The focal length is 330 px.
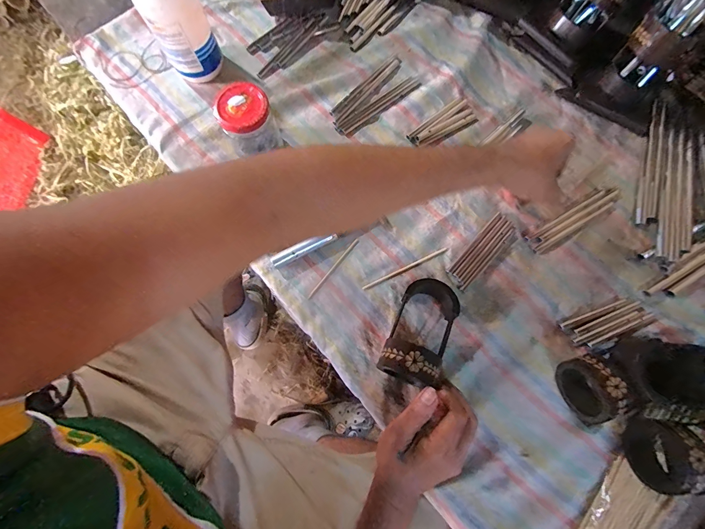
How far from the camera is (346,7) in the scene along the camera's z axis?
0.537 metres

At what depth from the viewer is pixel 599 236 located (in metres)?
0.437

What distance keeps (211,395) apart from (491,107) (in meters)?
0.582

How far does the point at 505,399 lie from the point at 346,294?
23.2 centimetres

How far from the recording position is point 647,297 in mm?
414

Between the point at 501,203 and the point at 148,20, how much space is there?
1.664ft

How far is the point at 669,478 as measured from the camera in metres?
0.330

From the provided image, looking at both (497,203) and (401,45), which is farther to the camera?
(401,45)

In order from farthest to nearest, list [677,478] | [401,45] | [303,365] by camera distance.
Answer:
[303,365] → [401,45] → [677,478]

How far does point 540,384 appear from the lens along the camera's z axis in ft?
1.319

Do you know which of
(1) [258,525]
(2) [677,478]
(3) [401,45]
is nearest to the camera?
(2) [677,478]

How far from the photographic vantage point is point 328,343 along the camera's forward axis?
41.8cm

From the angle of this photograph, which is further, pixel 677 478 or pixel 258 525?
pixel 258 525

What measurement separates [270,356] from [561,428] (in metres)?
0.727

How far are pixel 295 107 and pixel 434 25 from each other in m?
0.259

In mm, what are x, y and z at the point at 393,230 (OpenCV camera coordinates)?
(56, -47, 452)

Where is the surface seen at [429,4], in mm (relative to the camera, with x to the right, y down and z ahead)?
(125, -419, 534)

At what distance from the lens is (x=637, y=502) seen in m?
0.355

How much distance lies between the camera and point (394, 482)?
325mm

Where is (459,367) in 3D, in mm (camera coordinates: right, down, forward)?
(132, 126, 407)

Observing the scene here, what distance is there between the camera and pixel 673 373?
36.5 cm

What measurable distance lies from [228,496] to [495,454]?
326 mm
